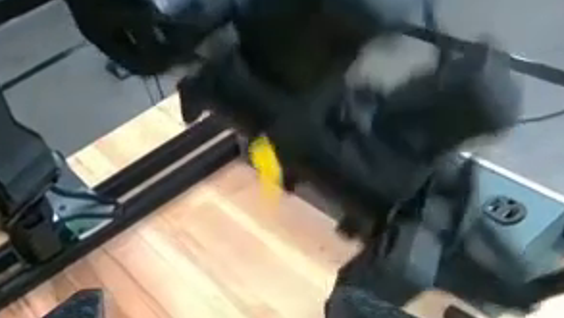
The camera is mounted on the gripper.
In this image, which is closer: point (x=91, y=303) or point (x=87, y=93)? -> In this photo, of point (x=91, y=303) and point (x=87, y=93), the one closer to the camera is point (x=91, y=303).
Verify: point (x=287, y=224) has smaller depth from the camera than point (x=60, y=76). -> Yes
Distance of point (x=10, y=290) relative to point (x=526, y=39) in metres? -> Point (x=526, y=39) and point (x=10, y=290) sit about 2.275 metres from each other.
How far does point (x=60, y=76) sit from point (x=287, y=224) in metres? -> Measured in 3D, the distance from point (x=287, y=224) to point (x=60, y=76) is 2.511 metres.
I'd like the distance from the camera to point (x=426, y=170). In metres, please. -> The range from the camera to point (x=426, y=170) is 0.333 metres.
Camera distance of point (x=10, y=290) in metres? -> From the lens, point (x=10, y=290) is about 0.627 metres away.
